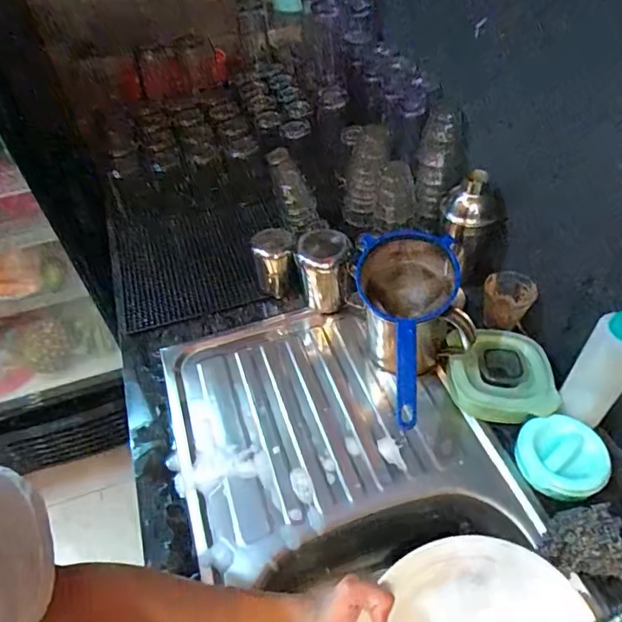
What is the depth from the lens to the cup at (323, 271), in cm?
78.2
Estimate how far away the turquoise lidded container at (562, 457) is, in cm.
60.8
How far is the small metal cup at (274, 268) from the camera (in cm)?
81.0
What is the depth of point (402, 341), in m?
0.609
